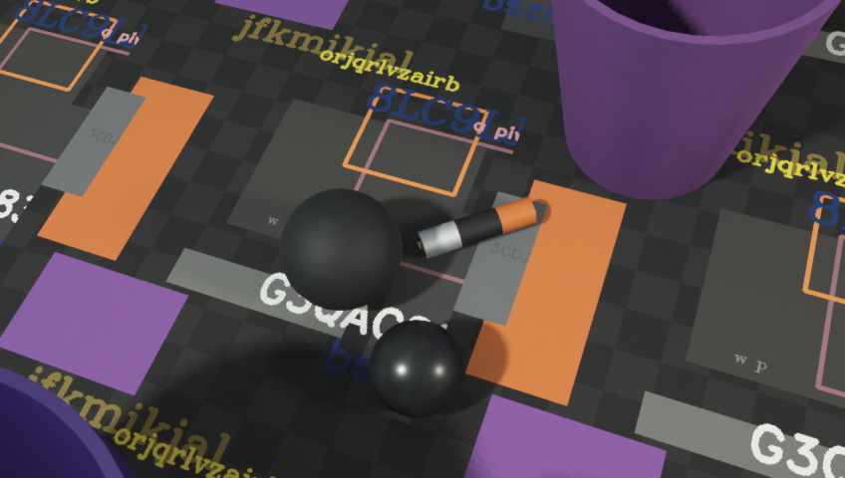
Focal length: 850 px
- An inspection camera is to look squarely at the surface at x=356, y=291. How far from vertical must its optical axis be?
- 75°
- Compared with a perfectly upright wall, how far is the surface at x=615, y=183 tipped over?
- 8°
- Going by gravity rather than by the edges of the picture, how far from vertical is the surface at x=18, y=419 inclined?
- 7°
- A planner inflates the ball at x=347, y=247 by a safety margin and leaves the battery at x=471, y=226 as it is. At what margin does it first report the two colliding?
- 0.9 centimeters
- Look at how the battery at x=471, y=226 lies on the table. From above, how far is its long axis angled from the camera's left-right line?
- 18°
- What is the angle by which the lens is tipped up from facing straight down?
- 30°
